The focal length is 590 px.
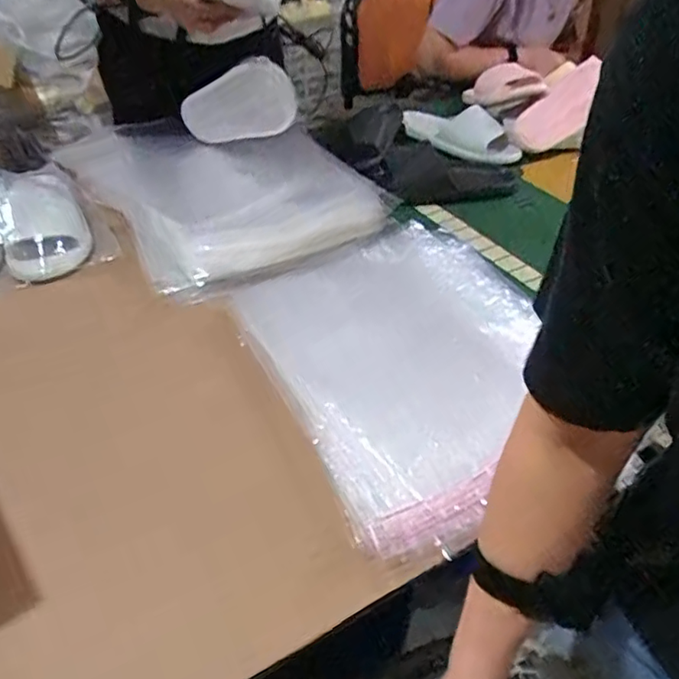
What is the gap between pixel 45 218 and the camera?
34.45 inches

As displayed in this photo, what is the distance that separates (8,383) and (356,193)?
1.901 ft

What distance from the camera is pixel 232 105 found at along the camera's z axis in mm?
980

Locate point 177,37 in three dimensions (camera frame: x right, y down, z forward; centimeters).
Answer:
(-33.2, -61.9, 120.5)

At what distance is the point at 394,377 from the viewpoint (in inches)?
28.20

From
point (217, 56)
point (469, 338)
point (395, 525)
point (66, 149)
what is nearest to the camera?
point (395, 525)

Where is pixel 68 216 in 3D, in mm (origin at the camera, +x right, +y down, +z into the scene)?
(-415, -189, 899)

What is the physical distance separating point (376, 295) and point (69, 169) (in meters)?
0.611

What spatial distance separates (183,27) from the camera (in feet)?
3.895

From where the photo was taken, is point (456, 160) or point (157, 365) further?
point (456, 160)

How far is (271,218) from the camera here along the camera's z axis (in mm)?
921

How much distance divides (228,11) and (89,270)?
0.501 meters

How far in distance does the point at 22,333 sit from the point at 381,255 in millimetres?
506

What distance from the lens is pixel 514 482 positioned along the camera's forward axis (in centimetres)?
39.4

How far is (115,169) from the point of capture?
42.52 inches

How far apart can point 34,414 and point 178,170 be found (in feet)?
1.913

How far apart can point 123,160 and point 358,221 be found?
49.5cm

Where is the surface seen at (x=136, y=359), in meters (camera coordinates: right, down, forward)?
(-0.264, 0.026, 0.765)

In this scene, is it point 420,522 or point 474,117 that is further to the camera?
point 474,117

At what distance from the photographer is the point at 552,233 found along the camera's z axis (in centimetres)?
98.4

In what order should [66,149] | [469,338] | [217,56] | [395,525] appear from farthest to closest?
1. [217,56]
2. [66,149]
3. [469,338]
4. [395,525]

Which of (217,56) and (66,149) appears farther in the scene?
(217,56)

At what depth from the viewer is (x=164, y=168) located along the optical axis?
1.126 meters
